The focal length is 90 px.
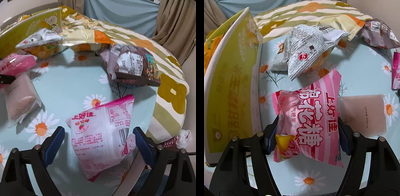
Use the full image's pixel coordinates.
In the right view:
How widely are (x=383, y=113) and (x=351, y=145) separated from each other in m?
0.090

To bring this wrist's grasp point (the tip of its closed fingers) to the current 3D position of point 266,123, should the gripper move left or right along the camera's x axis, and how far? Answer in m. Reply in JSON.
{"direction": "left", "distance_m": 0.073}

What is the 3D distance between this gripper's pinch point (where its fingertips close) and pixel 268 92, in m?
0.092

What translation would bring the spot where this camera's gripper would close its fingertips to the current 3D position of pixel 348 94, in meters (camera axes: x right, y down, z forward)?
(0.069, -0.031, 0.011)

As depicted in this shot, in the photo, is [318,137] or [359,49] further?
[359,49]

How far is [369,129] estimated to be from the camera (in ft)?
0.316

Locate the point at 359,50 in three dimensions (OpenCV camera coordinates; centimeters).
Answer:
(13.1, -10.8, 16.2)

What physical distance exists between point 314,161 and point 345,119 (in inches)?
3.37

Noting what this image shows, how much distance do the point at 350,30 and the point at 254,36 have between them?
202mm

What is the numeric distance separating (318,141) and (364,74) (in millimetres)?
152

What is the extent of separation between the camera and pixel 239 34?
0.319 feet

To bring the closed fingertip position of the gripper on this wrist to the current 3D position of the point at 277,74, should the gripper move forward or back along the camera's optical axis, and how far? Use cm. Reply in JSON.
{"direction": "forward", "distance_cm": 4.5}

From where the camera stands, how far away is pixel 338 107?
0.116 meters

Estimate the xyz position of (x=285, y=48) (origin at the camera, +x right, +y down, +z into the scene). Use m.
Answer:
(-0.025, -0.073, 0.124)

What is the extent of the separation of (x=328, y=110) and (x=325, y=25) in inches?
6.32

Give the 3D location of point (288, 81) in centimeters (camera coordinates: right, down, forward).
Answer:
(-2.5, -3.0, 16.8)

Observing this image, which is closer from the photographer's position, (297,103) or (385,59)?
(297,103)

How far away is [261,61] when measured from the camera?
198mm

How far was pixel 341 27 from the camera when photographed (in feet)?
0.378

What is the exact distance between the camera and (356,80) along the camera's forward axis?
0.147 m

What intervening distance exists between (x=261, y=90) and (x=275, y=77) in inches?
1.52

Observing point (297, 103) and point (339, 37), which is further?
point (339, 37)

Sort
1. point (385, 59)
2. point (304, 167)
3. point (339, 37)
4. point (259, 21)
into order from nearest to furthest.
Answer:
point (339, 37) → point (304, 167) → point (385, 59) → point (259, 21)

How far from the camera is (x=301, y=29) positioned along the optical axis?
9.4cm

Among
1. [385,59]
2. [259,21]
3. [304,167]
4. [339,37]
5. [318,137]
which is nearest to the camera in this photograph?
[318,137]

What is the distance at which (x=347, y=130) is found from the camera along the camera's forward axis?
0.078 meters

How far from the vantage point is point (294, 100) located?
85 millimetres
